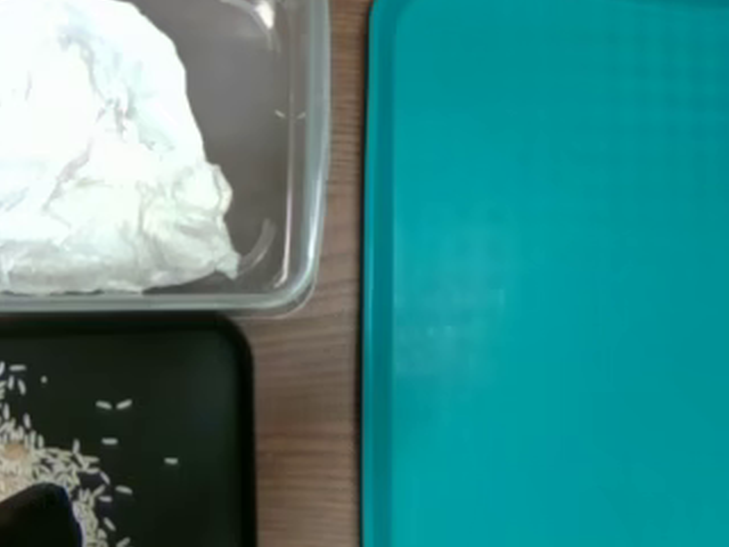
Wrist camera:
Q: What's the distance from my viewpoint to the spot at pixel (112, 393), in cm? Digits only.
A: 37.8
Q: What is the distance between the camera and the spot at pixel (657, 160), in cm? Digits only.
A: 41.5
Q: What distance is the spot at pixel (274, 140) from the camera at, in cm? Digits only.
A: 39.4
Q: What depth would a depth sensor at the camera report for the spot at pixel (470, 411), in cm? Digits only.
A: 39.5
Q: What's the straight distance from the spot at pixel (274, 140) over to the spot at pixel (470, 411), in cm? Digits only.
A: 17.7
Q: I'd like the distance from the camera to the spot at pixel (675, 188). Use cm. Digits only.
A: 41.5
